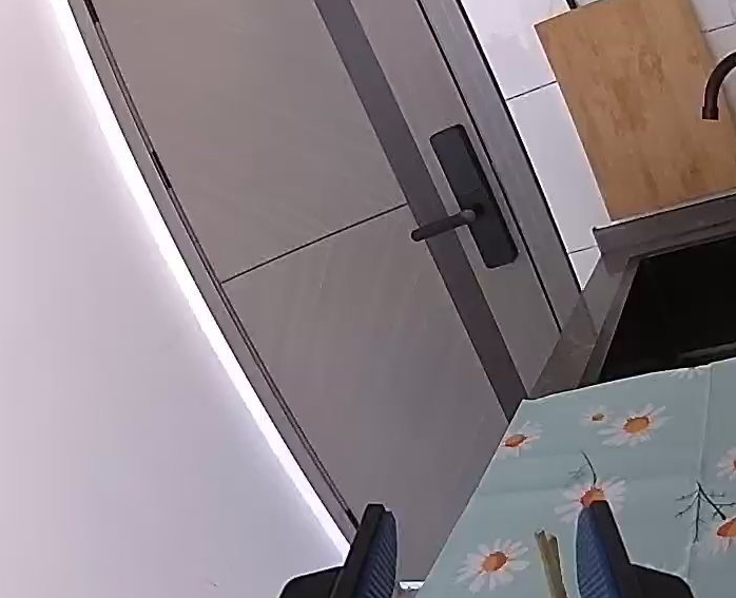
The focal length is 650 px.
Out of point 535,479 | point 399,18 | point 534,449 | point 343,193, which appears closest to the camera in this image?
point 535,479

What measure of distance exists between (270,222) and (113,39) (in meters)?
0.652

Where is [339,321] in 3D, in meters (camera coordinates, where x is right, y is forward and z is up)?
(-0.068, 1.506, -0.051)

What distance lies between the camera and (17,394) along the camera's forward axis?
128.3 centimetres

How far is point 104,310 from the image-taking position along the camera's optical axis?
1496 millimetres

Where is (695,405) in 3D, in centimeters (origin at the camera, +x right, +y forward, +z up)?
(30.4, 54.5, -9.7)

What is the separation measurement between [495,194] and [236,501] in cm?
105.0

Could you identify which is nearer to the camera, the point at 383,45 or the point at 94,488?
the point at 383,45

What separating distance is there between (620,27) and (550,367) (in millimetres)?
566

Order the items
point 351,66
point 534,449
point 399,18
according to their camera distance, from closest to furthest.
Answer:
point 534,449 → point 399,18 → point 351,66

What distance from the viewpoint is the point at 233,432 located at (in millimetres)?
1701

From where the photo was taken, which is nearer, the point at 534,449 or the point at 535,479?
the point at 535,479

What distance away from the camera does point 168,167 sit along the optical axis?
1552 mm

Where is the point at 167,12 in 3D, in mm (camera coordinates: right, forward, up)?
(-491, 1370, 672)

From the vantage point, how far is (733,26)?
0.836 m

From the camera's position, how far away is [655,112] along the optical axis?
0.939 meters

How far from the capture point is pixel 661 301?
0.977 meters

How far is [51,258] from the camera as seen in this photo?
4.633 feet

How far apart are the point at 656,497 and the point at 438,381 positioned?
38.85 inches

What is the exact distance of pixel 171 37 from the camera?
1392mm

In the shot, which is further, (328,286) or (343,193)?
(328,286)

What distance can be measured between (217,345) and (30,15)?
105.4cm

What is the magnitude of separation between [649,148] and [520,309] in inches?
16.81
